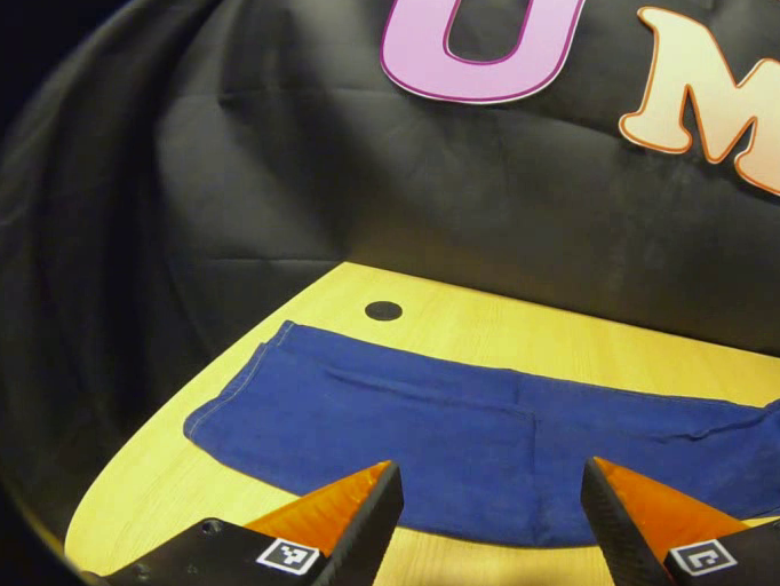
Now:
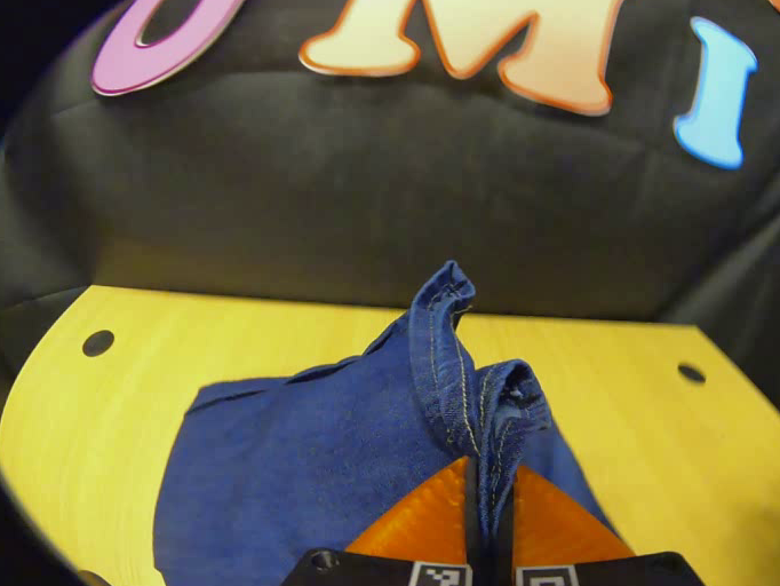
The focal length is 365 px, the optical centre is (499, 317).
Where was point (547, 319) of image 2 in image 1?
[735, 350]
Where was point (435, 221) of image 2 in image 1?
[682, 262]
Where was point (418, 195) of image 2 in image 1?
[675, 242]
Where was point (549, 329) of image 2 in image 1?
[740, 357]
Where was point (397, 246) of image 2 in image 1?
[652, 277]
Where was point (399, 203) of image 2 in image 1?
[662, 246]
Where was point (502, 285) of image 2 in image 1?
[707, 319]
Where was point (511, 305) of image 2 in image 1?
[709, 334]
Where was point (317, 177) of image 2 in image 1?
[610, 217]
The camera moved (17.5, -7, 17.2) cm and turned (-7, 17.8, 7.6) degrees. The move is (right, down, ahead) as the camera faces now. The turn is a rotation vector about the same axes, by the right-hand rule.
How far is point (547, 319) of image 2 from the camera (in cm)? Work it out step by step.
In image 1: (735, 350)
Lens distortion: too large to triangulate
Depth ≈ 55.0 cm
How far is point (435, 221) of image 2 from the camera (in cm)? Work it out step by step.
In image 1: (682, 262)
Lens distortion: too large to triangulate
Depth ≈ 40.4 cm
